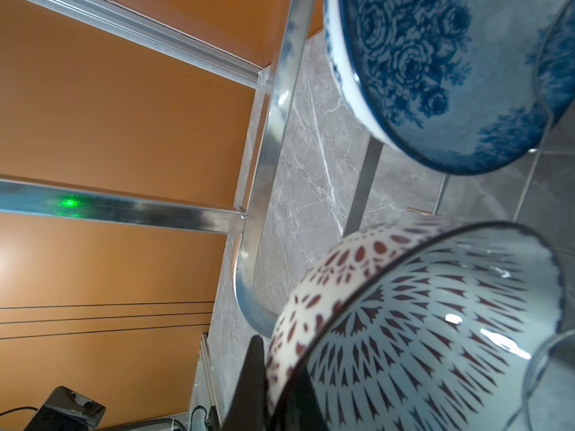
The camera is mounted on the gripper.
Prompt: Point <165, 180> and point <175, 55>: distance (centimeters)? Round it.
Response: Just about 27 cm.

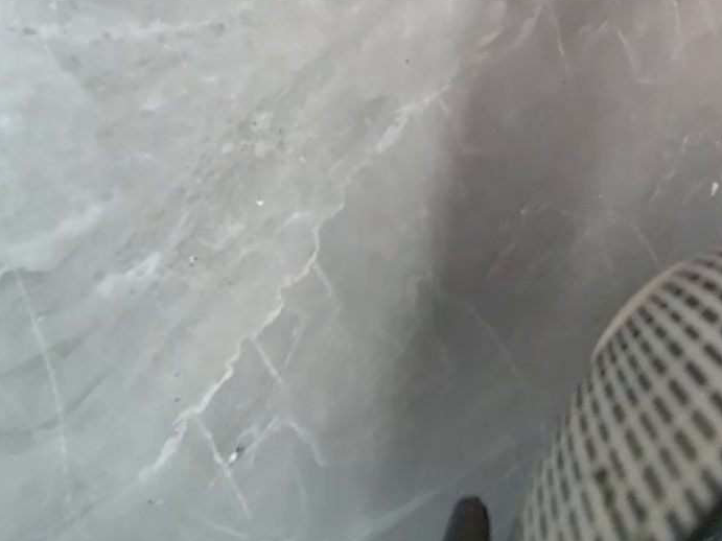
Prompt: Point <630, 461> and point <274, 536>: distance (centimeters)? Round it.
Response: Just about 12 cm.

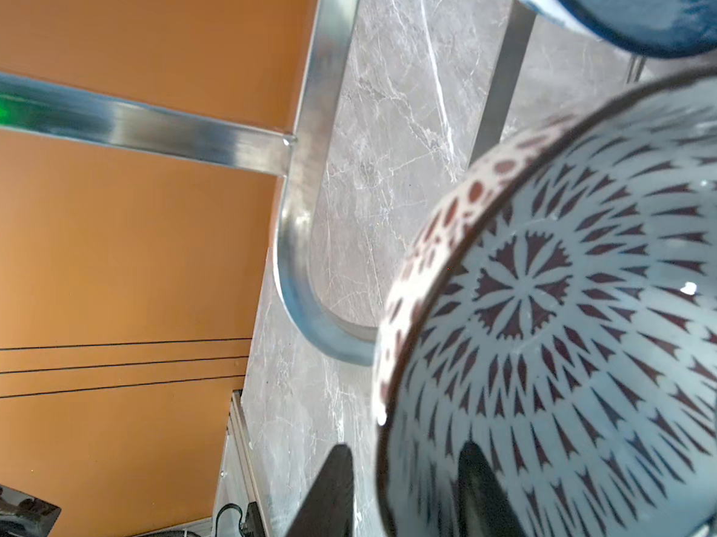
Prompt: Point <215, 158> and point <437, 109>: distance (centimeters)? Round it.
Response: Just about 21 cm.

